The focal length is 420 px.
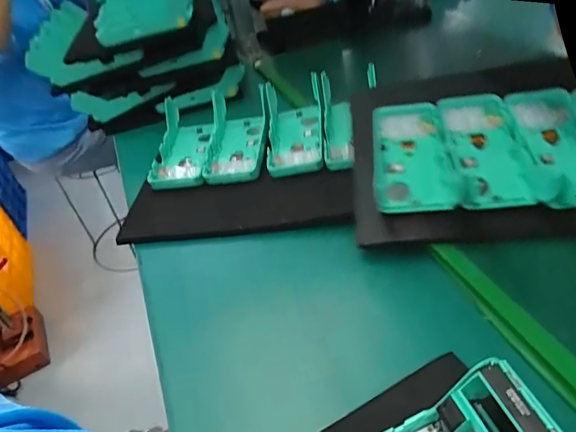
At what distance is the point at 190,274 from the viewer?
20.46 inches

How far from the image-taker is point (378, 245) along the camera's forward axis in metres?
0.440

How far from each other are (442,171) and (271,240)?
207 millimetres

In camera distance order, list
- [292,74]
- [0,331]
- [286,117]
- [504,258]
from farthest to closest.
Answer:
1. [0,331]
2. [292,74]
3. [286,117]
4. [504,258]

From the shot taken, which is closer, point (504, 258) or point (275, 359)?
point (504, 258)

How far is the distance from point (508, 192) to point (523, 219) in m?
0.035

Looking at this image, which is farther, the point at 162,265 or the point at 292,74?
the point at 292,74

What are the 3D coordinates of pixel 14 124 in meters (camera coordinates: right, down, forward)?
(-0.694, -0.233, 1.145)

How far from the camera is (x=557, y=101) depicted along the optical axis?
464 mm

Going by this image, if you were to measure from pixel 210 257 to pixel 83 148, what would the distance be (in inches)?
32.72

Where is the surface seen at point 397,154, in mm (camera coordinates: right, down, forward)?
(128, -72, 486)

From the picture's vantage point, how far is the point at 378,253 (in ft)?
1.469

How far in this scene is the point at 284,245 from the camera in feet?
1.627

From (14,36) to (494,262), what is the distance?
975 mm

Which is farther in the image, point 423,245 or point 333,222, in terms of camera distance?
point 333,222

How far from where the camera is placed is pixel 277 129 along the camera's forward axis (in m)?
0.619

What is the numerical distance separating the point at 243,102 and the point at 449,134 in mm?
438

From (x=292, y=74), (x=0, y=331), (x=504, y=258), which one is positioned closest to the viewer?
(x=504, y=258)

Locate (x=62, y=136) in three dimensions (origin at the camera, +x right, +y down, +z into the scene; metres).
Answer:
(-0.576, -0.204, 1.146)

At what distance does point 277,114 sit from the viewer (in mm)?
627

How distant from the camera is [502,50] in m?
0.953

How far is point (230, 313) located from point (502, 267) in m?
0.315

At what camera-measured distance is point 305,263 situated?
49.5 cm
